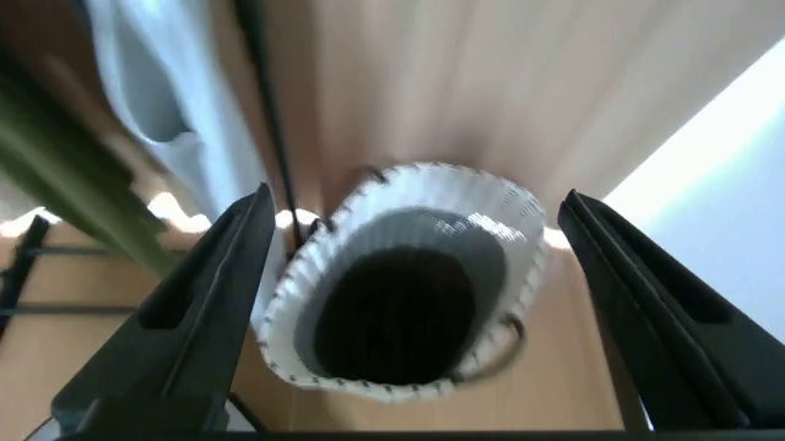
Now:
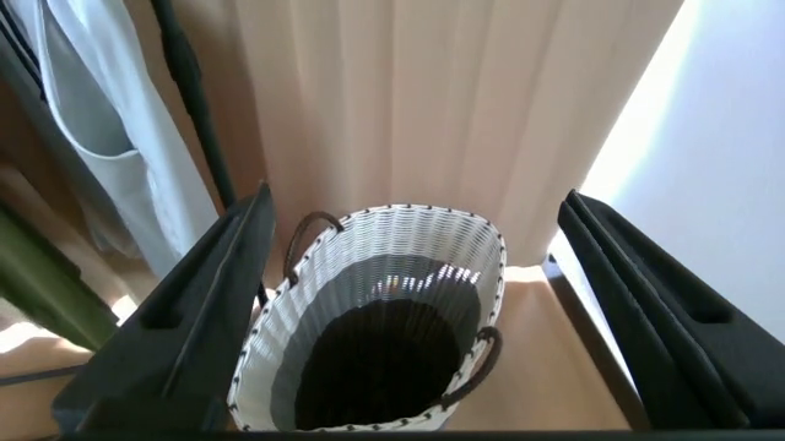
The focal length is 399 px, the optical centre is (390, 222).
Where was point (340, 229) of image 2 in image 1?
[382, 180]
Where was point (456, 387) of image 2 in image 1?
[470, 369]
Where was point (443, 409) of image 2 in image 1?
[453, 384]
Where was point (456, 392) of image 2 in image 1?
[470, 377]
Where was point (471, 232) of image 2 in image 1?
[516, 203]
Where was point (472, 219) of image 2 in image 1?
[520, 191]
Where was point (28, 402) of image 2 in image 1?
[83, 273]
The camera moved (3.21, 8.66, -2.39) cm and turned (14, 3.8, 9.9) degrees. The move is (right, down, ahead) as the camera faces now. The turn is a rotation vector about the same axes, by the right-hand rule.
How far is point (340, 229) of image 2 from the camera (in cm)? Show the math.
Same point in image 1: (382, 180)
Lens distortion: small
Corrected for the turn = (382, 180) rotated by (-14, -3.8, -9.9) degrees = (357, 282)
Disparity in y = 282 - 229 = 53 px
Pixels from centre = 282 - 222 = 60 px
Depth = (focal length * move down - pixels from centre * move ahead) / disparity = (399 * 8.66 - 60 * (-2.39)) / 53 = (3455.34 - (-143.4)) / 53 = 3598.74 / 53 = 67.9 cm
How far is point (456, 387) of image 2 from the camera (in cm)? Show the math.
Same point in image 1: (470, 369)
Lens distortion: small
Corrected for the turn = (470, 369) rotated by (-14, -3.8, -9.9) degrees = (487, 473)
Disparity in y = 473 - 387 = 86 px
Pixels from centre = 473 - 222 = 251 px
Depth = (focal length * move down - pixels from centre * move ahead) / disparity = (399 * 8.66 - 251 * (-2.39)) / 86 = (3455.34 - (-599.89)) / 86 = 4055.23 / 86 = 47.2 cm
